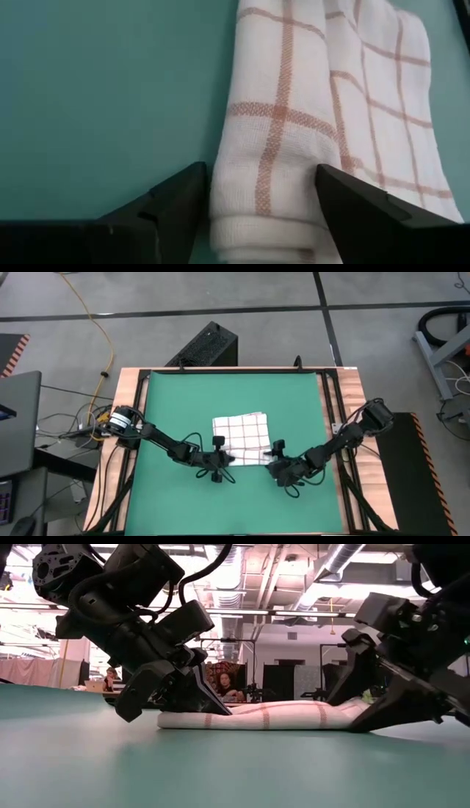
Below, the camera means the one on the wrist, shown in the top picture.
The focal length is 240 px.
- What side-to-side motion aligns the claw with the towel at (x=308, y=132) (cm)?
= 2.2 to the right
